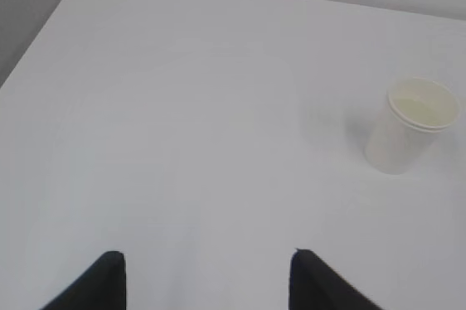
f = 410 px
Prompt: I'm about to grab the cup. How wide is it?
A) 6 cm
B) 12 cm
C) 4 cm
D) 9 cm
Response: A

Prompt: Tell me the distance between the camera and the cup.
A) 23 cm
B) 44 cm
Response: B

